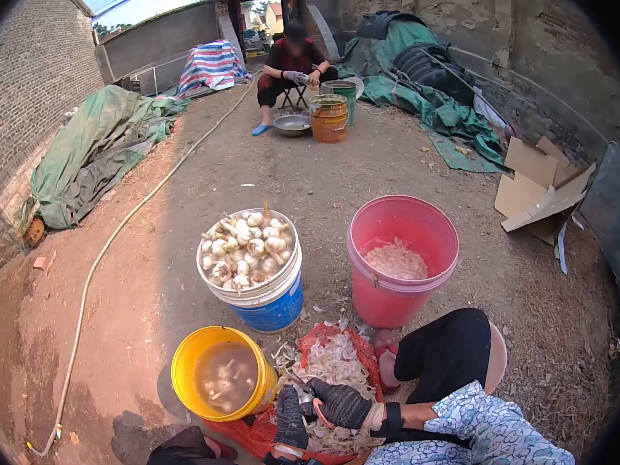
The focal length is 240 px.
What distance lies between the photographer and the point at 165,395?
0.643m

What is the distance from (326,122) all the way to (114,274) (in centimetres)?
178.2

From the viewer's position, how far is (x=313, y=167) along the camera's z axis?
1546 millimetres

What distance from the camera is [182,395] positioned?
1.505 feet

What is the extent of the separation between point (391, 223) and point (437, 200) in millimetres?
667

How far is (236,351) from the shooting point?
2.094ft

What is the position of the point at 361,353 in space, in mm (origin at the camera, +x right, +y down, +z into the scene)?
(176, 399, 710)

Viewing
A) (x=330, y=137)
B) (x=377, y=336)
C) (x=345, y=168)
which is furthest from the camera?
(x=330, y=137)

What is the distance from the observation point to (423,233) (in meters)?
0.735

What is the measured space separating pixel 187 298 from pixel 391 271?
848 mm

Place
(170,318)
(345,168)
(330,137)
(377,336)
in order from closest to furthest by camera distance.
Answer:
(377,336) → (170,318) → (345,168) → (330,137)

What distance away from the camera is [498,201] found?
3.731ft

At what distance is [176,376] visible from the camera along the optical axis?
0.491m

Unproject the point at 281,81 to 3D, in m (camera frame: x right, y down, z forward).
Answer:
(-0.242, -1.388, 1.869)

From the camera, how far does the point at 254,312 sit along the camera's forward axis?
26.30 inches

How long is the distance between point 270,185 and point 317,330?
36.94 inches

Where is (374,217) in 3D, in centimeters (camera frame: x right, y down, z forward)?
(20.2, -4.8, 72.8)

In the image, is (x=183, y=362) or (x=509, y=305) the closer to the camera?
(x=183, y=362)

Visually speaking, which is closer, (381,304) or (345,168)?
(381,304)

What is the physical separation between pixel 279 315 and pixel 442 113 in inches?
82.40

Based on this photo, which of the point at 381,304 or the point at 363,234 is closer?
the point at 381,304

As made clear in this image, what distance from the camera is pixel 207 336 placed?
57.6 cm

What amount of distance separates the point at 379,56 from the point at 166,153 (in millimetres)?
3038
